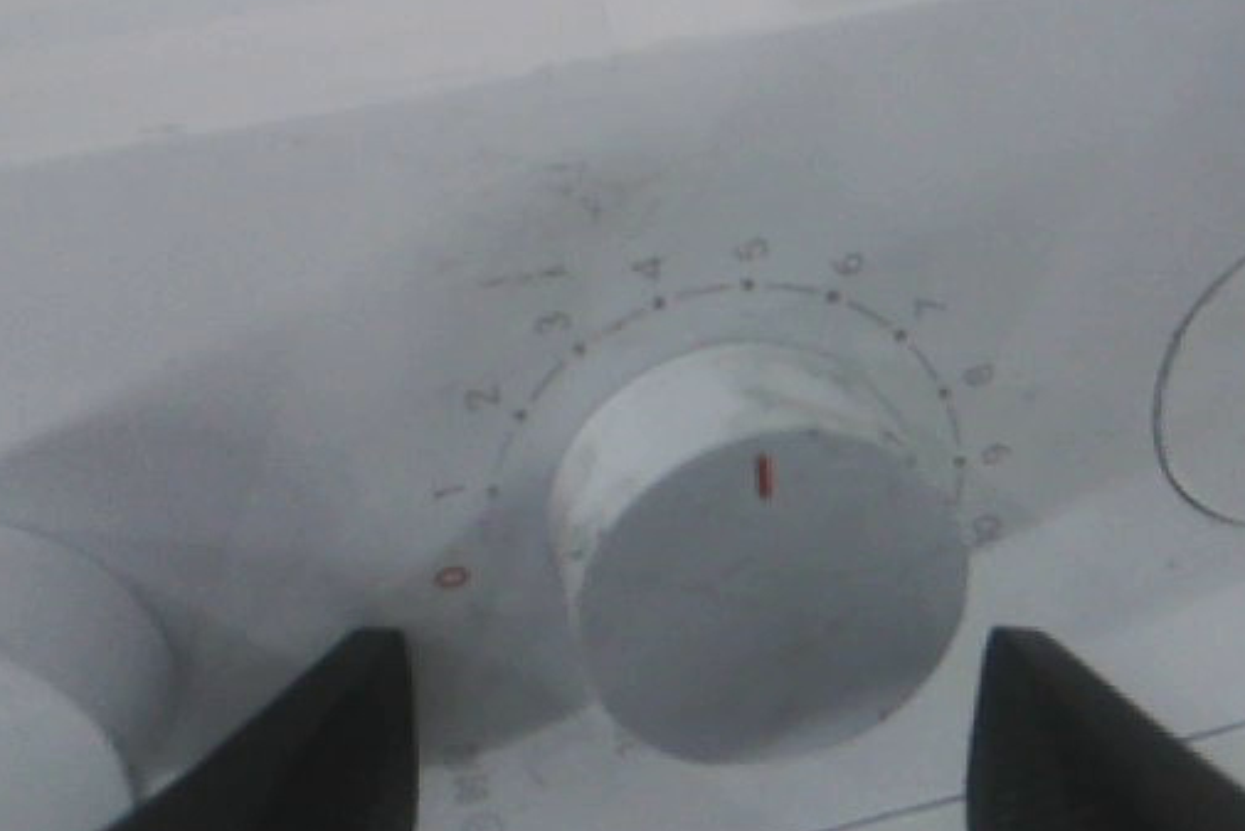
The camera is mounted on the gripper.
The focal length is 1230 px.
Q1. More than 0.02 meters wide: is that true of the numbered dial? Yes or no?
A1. yes

